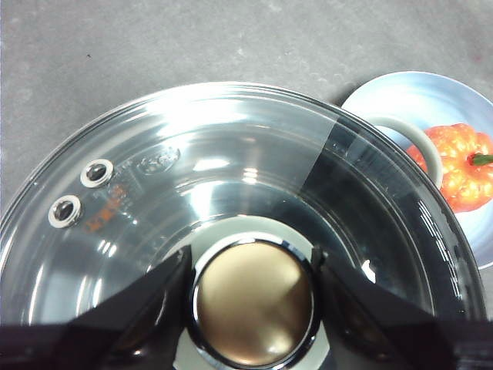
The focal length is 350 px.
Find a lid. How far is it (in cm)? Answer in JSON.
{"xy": [186, 162], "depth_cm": 21.8}
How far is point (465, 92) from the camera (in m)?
0.393
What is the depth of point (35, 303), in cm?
18.1
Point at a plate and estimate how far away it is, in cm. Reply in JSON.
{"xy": [425, 99], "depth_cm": 39.7}
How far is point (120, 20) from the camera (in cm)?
40.0
